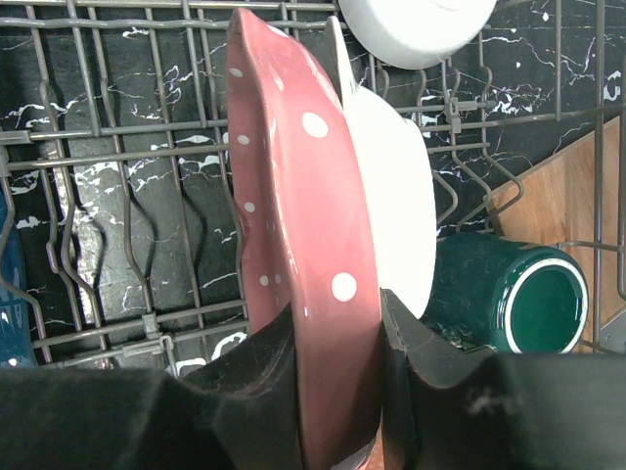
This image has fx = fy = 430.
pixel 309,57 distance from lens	12 cm
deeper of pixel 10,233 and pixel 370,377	pixel 10,233
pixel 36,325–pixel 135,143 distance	12 cm
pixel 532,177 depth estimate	34 cm
